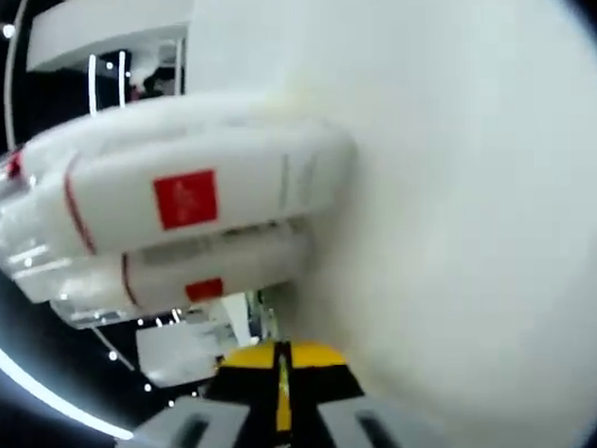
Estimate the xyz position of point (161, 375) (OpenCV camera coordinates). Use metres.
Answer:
(-2.502, 2.778, 3.103)

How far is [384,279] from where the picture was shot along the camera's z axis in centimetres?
6.8

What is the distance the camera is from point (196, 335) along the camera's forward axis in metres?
3.657

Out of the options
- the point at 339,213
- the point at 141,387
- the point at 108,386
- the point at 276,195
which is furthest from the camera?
the point at 141,387

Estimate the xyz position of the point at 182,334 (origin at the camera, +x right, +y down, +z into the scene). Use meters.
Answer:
(-2.160, 2.052, 3.663)

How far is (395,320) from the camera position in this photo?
0.065 m

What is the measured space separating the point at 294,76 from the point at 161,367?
4.698 metres

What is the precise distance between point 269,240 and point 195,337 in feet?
14.702

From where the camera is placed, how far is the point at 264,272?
0.302 feet

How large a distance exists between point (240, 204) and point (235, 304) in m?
0.364

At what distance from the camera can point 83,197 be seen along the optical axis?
0.033 m

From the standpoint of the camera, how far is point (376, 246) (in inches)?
2.73

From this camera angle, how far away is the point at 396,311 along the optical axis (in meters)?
0.065

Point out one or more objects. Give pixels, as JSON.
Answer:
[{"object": "white table", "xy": [485, 194]}]

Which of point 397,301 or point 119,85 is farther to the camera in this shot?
point 119,85

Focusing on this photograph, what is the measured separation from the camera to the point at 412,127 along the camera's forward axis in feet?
0.163

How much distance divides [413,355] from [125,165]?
0.302 feet

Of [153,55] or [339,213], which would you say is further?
[153,55]
